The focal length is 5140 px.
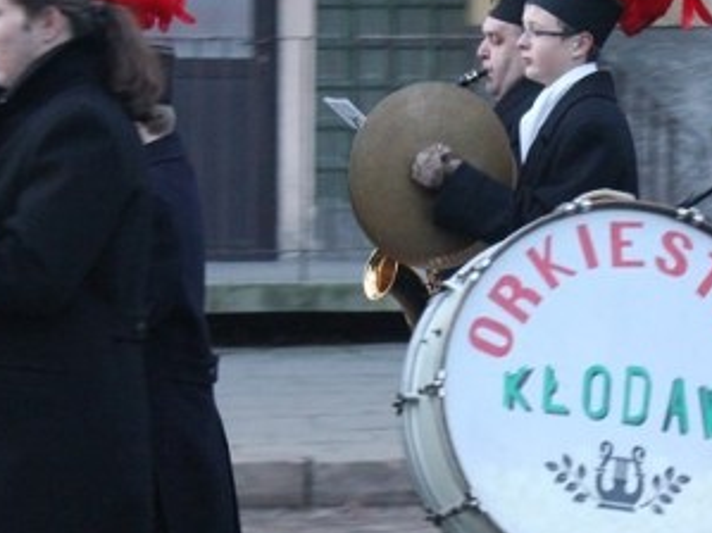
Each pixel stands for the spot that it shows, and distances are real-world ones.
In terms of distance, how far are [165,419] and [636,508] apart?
60.8 inches

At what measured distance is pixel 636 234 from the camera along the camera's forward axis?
907cm

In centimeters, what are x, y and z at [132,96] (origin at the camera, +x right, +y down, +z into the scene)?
(-39, -30, 904)

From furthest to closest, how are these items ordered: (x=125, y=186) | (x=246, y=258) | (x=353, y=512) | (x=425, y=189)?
1. (x=246, y=258)
2. (x=353, y=512)
3. (x=425, y=189)
4. (x=125, y=186)

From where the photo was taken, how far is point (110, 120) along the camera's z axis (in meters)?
8.78

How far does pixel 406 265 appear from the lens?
476 inches

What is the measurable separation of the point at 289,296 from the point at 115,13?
14.7m

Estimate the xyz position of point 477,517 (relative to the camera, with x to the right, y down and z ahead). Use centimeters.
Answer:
(22, 45, 922)

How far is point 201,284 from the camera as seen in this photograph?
10.5 m

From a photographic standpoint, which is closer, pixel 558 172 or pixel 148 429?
pixel 148 429

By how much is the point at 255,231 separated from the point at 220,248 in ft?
0.66

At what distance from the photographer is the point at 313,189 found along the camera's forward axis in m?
24.8

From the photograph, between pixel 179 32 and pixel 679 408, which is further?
pixel 179 32

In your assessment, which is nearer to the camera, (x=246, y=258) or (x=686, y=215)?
(x=686, y=215)

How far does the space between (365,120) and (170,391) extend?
2.00m

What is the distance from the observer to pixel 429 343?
30.9 feet

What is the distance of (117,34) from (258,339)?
604 inches

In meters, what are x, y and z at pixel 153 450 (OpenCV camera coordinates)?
(-0.40, 0.36, 10.13)

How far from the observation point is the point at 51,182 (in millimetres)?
8620

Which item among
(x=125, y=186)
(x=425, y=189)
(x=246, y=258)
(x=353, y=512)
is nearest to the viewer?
(x=125, y=186)

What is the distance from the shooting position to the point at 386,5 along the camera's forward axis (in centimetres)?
2551

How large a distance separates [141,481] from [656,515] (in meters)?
0.91

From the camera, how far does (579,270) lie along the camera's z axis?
29.8 feet
